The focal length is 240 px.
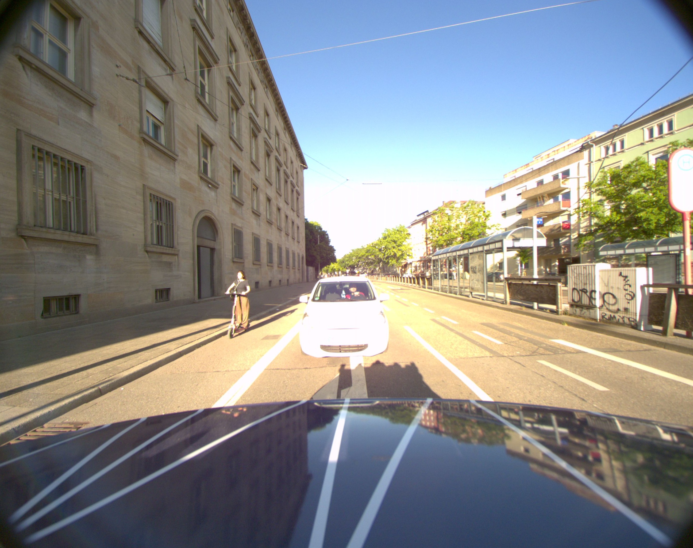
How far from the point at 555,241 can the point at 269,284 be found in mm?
36633

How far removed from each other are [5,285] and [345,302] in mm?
7421

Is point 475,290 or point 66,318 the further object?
point 475,290

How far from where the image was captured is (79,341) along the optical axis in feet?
19.0

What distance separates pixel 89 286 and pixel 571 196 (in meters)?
43.0

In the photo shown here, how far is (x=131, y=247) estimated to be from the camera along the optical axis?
8342 mm

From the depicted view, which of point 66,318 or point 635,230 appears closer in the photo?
point 66,318

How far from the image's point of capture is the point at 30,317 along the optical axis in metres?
5.70

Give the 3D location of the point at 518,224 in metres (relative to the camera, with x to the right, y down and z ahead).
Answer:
(26.01, -7.94, 37.15)

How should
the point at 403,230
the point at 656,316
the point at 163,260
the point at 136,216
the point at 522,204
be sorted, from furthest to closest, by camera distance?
the point at 403,230
the point at 522,204
the point at 163,260
the point at 136,216
the point at 656,316

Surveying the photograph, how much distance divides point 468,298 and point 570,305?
634 cm

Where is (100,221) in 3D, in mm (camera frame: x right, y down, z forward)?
(-7456, -1668, 7348)

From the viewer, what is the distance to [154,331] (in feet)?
22.5

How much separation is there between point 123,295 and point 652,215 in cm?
3275

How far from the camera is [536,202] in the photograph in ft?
113

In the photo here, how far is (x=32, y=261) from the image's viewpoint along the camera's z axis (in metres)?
5.74

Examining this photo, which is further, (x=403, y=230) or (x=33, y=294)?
(x=403, y=230)

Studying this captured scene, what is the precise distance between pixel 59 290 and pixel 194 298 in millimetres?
5389

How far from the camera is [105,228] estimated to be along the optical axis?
7.47 metres

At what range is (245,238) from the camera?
17545 mm

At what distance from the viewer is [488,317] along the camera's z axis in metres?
8.33

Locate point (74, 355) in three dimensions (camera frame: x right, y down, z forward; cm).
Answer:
(-553, 159, 492)

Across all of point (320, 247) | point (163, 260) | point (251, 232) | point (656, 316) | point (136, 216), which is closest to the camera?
point (656, 316)
